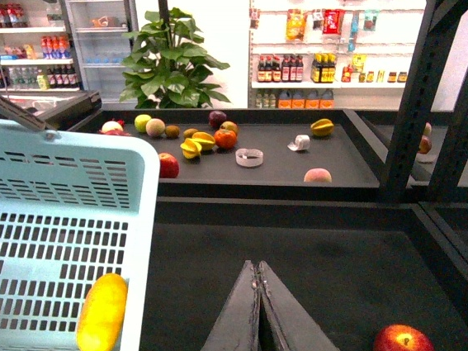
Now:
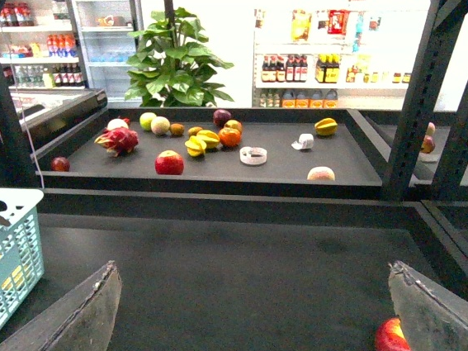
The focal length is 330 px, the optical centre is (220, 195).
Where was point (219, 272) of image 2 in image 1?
[216, 277]
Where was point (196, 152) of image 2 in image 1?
[191, 154]
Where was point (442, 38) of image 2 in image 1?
[438, 38]
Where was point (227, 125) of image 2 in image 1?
[222, 126]
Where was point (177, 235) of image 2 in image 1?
[173, 240]
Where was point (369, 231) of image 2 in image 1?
[366, 234]
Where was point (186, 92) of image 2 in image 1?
[182, 93]
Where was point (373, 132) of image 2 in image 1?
[370, 133]
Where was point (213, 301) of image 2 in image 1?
[209, 307]
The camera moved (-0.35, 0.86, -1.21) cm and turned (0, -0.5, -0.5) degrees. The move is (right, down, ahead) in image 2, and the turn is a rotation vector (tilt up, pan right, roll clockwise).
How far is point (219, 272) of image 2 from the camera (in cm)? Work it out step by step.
Same point in image 1: (216, 277)
Lens distortion: small
With the camera's turn undone = (216, 277) rotated by (0, 0.5, 0.5) degrees = (218, 277)
Shift in y = 277 − 272 = 5 px, too small to triangulate
Depth by eye ≈ 70.5 cm
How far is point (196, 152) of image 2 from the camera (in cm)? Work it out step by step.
Same point in image 1: (191, 154)
Lens distortion: small
With the camera's turn undone = (191, 154) rotated by (0, 0.5, 0.5) degrees = (194, 154)
Shift in x = 194 − 196 = -2 px, too small to triangulate
Depth by eye ≈ 122.6 cm
